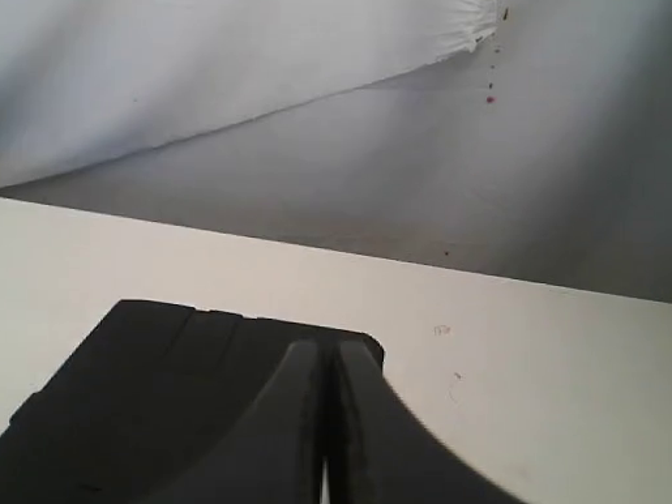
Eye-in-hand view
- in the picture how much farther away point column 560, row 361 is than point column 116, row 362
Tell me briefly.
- About 15.6 centimetres further away.
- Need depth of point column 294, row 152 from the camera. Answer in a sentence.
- It's 98.7 centimetres away.
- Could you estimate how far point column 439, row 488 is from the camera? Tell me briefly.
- About 6.9 centimetres from the camera.
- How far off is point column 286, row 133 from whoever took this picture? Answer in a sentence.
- That's 97.4 centimetres.
